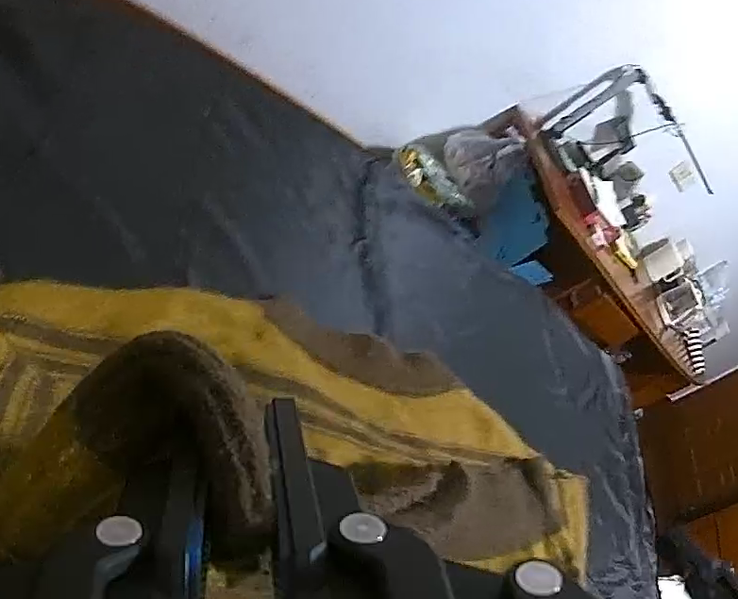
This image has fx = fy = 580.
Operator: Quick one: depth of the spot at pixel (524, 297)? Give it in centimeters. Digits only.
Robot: 67.1
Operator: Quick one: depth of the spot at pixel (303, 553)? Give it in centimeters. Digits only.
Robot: 7.4
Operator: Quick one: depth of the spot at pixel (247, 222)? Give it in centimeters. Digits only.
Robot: 36.1
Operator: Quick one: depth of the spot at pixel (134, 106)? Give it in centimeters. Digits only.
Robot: 32.7
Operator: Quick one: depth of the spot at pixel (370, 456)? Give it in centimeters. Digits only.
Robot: 33.8
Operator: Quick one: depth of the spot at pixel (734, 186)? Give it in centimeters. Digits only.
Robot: 218.6
